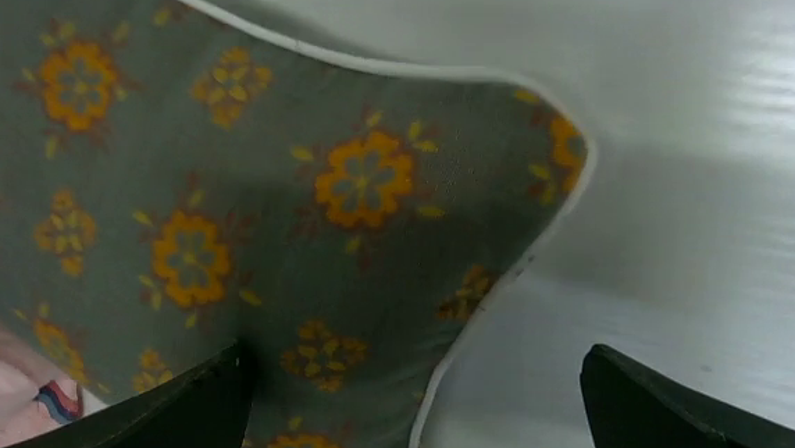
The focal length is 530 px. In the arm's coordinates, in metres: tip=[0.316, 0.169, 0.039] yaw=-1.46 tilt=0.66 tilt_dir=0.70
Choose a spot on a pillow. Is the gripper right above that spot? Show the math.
Pillow: pixel (205, 184)
Going straight down, the gripper lands at: (421, 359)
Offset right in the picture ≈ -0.058 m
Offset up in the picture ≈ 0.048 m
Picture right, in the arm's axes = (cos(yaw), sin(yaw)) = (cos(-1.46), sin(-1.46)) = (0.111, -0.994)
Picture up, in the arm's axes = (-sin(yaw), cos(yaw)) = (0.994, 0.111)
Move = offset right * picture right + offset up * picture up = -0.058 * (0.111, -0.994) + 0.048 * (0.994, 0.111) = (0.041, 0.063) m
Goal = tip + move = (0.316, 0.169) + (0.041, 0.063) = (0.357, 0.232) m
Distance to move = sqrt(0.041^2 + 0.063^2) = 0.075 m
Lined up (within 0.02 m)? 0.075 >= 0.02, so no
